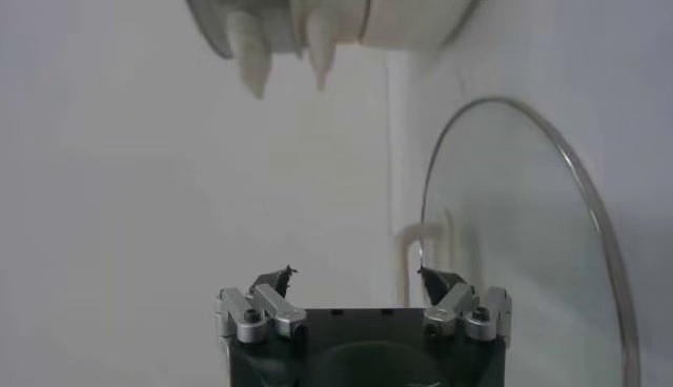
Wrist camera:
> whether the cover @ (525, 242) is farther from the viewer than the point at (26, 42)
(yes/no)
No.
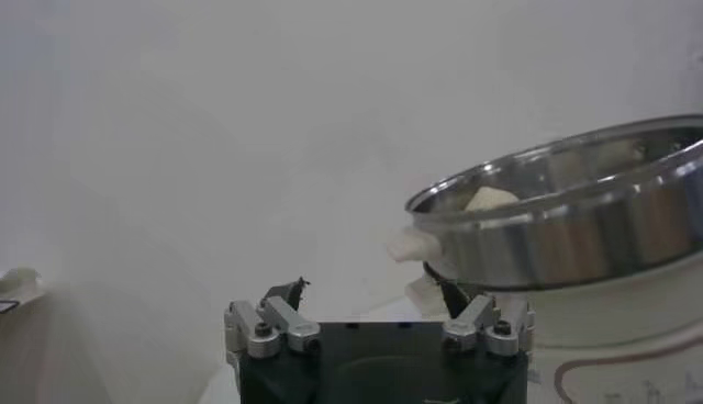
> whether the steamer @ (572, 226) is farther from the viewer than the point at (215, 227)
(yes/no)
No.
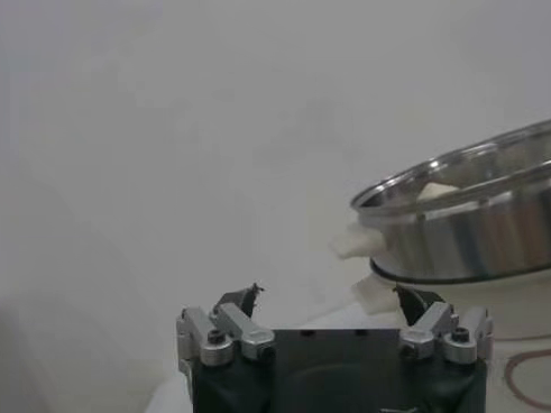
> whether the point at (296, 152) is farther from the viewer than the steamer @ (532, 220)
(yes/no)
Yes.
